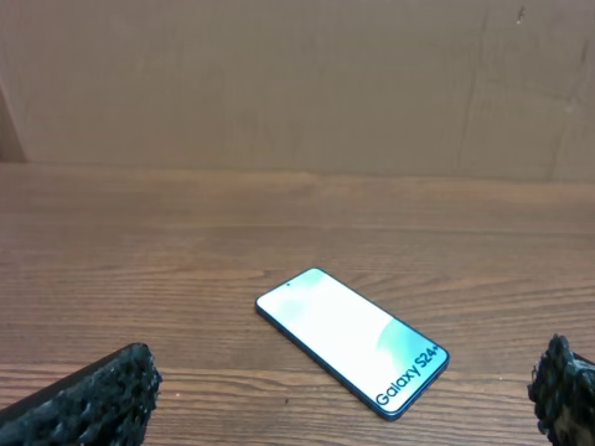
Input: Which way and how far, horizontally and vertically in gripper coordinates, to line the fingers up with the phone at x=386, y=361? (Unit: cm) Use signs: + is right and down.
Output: 2.5, 15.0
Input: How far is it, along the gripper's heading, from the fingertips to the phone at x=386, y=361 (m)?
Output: 0.151
